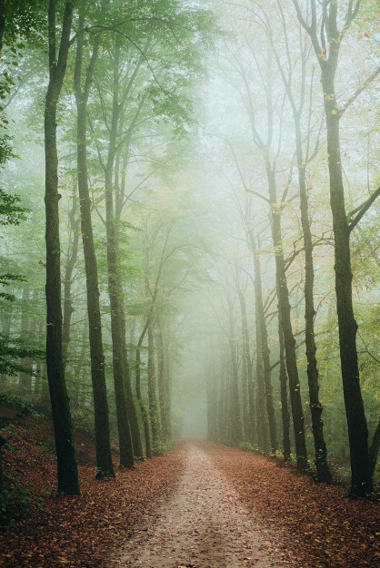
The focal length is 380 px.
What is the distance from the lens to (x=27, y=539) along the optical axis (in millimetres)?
5537

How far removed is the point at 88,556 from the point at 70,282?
14390 mm

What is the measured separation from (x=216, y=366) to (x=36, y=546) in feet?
128

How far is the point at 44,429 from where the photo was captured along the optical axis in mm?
15975

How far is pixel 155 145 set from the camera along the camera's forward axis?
18.1 m

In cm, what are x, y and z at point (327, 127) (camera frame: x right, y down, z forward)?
(336, -383, 904)

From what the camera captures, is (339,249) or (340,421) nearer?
(339,249)

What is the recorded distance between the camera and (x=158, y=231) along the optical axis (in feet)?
72.7

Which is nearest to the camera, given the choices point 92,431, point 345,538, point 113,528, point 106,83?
point 345,538

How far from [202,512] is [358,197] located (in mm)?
12144

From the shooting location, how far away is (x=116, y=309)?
14.2m

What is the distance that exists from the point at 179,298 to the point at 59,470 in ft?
67.8

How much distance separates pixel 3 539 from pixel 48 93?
868 centimetres

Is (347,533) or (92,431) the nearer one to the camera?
(347,533)

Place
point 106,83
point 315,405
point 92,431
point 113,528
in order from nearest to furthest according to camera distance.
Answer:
point 113,528
point 315,405
point 106,83
point 92,431

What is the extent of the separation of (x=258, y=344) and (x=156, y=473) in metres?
9.84

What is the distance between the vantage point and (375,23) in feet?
24.0

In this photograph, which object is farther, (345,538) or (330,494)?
(330,494)

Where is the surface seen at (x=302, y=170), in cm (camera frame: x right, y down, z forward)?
(362, -368, 1202)

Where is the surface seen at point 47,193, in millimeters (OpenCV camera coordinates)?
(-3240, -2077, 8814)

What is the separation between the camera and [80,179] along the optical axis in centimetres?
1130

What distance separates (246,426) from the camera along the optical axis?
28825 mm

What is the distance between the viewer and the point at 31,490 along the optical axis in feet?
28.2
